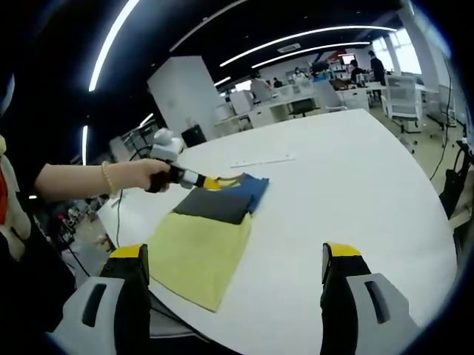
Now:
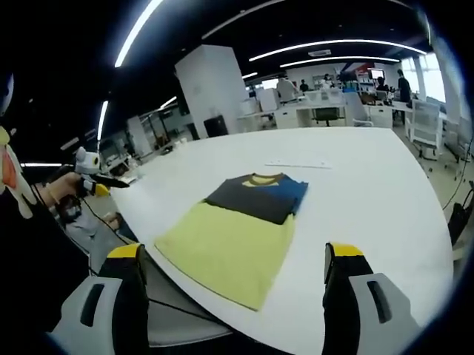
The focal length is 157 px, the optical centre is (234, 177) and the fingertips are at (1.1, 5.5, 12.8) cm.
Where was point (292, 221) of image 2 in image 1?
[249, 220]
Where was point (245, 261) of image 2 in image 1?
[204, 264]
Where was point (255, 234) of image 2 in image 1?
[214, 236]
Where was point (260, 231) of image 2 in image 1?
[219, 233]
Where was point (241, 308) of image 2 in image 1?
[201, 310]
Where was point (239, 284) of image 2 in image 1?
[199, 286]
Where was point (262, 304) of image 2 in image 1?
[219, 305]
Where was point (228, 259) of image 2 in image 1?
[190, 264]
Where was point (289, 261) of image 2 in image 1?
[245, 260]
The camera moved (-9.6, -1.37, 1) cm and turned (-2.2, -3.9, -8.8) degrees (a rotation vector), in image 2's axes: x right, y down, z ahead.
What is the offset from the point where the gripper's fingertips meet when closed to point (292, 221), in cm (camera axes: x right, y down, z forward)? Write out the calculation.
Same point in image 1: (249, 220)
Lens distortion: too large to triangulate
Estimated depth ≈ 35.5 cm
Right of the camera ≈ 14.1 cm
Down from the camera ≈ 10.8 cm
From the fingertips = (right, down, depth) - fingertips = (14.1, 10.8, 35.5) - (1.1, 5.5, 12.8) = (13.0, 5.3, 22.7) cm
Between the fingers? no
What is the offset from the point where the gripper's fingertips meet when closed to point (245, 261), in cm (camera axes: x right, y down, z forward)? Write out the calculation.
Same point in image 1: (204, 264)
Lens distortion: too large to triangulate
Estimated depth ≈ 30.4 cm
Right of the camera ≈ 2.4 cm
Down from the camera ≈ 18.2 cm
From the fingertips = (right, down, depth) - fingertips = (2.4, 18.2, 30.4) - (1.1, 5.5, 12.8) = (1.3, 12.7, 17.6) cm
Between the fingers? no
